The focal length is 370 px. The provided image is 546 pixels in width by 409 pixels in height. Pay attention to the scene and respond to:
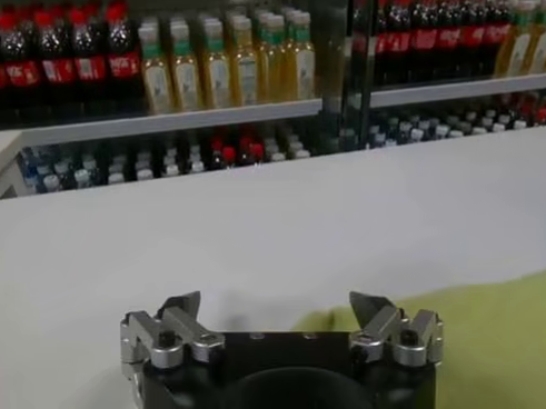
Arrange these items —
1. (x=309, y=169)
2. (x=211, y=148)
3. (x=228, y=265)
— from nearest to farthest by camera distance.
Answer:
(x=228, y=265)
(x=309, y=169)
(x=211, y=148)

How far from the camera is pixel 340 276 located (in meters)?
0.277

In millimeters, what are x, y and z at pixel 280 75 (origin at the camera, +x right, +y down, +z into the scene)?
(18, -323, 922)

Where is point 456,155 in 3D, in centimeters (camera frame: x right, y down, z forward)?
(22.3, -6.0, 45.8)

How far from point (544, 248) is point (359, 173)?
0.596 ft

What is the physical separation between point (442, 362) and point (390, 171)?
250 mm

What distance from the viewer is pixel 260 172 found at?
428 millimetres

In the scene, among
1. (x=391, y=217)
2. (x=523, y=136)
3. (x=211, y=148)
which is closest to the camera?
(x=391, y=217)

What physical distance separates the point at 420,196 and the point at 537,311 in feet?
0.507

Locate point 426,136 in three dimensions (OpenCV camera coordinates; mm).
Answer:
(451, -201, 1107)

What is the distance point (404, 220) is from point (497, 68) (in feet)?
3.223

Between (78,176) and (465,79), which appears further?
(465,79)

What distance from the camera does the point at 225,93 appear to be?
35.14 inches

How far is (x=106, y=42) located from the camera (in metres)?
0.791

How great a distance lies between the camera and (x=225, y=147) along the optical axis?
101.3 cm

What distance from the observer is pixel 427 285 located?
0.879ft

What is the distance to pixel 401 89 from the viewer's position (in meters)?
0.985

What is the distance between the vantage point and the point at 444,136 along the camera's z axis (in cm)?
108.9

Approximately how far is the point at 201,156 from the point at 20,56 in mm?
475

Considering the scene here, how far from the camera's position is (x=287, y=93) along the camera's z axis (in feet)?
3.081

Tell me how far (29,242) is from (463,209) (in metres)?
0.401

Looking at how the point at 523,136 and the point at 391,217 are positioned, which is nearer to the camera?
the point at 391,217

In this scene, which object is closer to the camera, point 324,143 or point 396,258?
point 396,258
